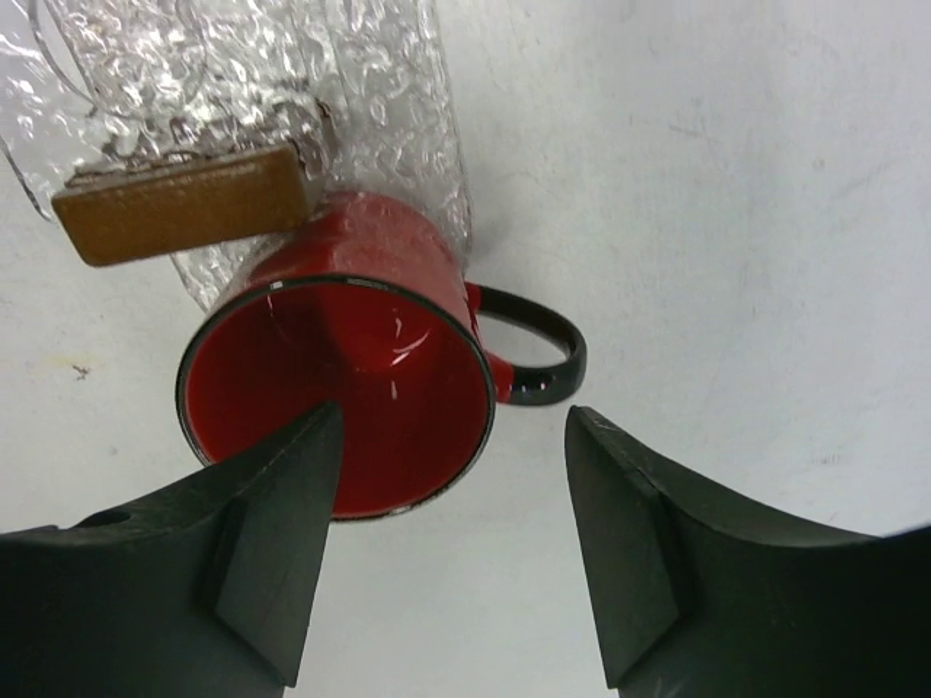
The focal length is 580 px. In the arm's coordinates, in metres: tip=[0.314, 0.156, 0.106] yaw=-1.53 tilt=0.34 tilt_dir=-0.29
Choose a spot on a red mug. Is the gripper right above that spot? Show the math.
Red mug: pixel (357, 316)
Going straight down, the gripper lands at: (426, 262)
Error right in the picture: about -0.029 m
Error up in the picture: about -0.019 m
Picture right, in the arm's axes = (cos(yaw), sin(yaw)) = (cos(-1.53), sin(-1.53)) = (0.041, -0.999)
Picture up, in the arm's axes = (-sin(yaw), cos(yaw)) = (0.999, 0.041)
Move = error right * picture right + error up * picture up = -0.029 * (0.041, -0.999) + (-0.019) * (0.999, 0.041) = (-0.020, 0.028) m
Goal = tip + move = (0.314, 0.156) + (-0.020, 0.028) = (0.294, 0.184) m
Length of the move = sqrt((-0.020)^2 + 0.028^2) = 0.034 m
Lined up (within 0.02 m)? 0.034 >= 0.02, so no
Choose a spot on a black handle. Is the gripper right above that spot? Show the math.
Black handle: pixel (534, 386)
Going straight down, the gripper lands at: (426, 262)
Error right in the picture: about 0.028 m
Error up in the picture: about -0.007 m
Picture right, in the arm's axes = (cos(yaw), sin(yaw)) = (cos(-1.53), sin(-1.53)) = (0.041, -0.999)
Picture up, in the arm's axes = (-sin(yaw), cos(yaw)) = (0.999, 0.041)
Move = error right * picture right + error up * picture up = 0.028 * (0.041, -0.999) + (-0.007) * (0.999, 0.041) = (-0.006, -0.028) m
Goal = tip + move = (0.314, 0.156) + (-0.006, -0.028) = (0.308, 0.128) m
Length of the move = sqrt((-0.006)^2 + (-0.028)^2) = 0.029 m
Lined up (within 0.02 m)? 0.029 >= 0.02, so no
